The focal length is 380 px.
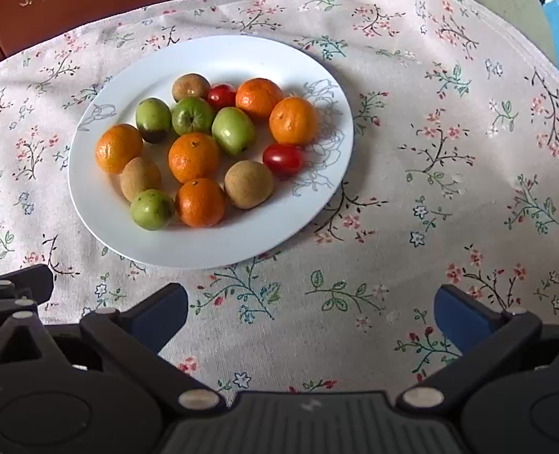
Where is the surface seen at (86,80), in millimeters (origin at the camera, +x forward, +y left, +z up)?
(301, 181, 131)

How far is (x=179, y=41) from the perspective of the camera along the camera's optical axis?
0.304 m

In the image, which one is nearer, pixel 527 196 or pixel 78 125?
pixel 527 196

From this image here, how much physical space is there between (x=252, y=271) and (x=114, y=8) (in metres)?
0.311

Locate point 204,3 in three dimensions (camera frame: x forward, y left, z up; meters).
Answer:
(0.334, 0.080, 0.224)

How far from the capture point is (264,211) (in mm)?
224

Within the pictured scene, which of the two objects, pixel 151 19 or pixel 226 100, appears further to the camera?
pixel 151 19

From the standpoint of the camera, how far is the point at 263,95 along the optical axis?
0.242 meters

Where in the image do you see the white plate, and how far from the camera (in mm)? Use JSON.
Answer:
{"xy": [233, 247], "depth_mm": 213}

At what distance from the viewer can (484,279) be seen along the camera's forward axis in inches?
7.97

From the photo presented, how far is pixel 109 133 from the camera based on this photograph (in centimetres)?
22.7

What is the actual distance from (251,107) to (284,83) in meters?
0.047

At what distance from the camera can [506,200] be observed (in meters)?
0.223

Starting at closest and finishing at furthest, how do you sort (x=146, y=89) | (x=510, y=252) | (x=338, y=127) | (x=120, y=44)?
(x=510, y=252) < (x=338, y=127) < (x=146, y=89) < (x=120, y=44)

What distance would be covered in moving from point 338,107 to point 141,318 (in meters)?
0.203

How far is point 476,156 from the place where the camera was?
0.805 ft

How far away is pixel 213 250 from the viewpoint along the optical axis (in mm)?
213

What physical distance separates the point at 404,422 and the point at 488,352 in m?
0.028
